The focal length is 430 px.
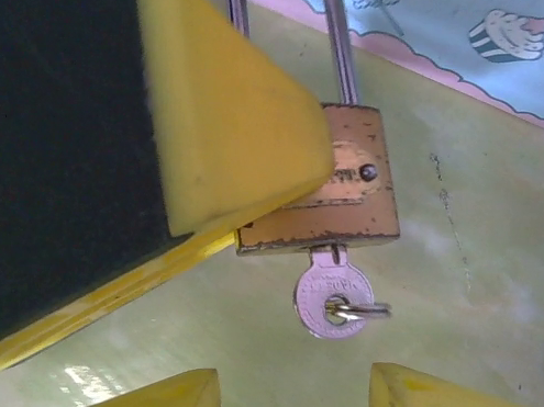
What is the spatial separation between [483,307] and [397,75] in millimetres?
73

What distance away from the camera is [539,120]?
0.405 ft

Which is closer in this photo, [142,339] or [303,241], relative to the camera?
[303,241]

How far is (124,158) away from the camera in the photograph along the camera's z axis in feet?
0.138

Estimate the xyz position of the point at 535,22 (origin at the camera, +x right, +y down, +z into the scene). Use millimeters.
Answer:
(61, -42, 98)

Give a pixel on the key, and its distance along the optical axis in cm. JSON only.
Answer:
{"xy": [330, 293], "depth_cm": 7.6}

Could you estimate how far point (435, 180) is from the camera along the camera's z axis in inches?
4.85

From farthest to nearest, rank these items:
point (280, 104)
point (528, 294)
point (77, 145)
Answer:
point (528, 294)
point (280, 104)
point (77, 145)

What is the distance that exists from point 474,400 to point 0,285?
7.1 cm

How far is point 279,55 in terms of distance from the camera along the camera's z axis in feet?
0.450

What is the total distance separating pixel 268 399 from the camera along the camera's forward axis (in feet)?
0.373

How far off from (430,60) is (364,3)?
27 mm

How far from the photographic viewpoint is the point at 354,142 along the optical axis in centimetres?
7.7

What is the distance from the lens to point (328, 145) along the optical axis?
0.239 feet

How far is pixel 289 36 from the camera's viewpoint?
0.139 meters

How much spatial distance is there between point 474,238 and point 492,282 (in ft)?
0.043

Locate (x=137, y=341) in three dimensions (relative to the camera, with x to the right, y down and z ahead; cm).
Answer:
(-3.8, 3.9, 12.1)

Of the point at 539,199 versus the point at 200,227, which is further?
the point at 539,199
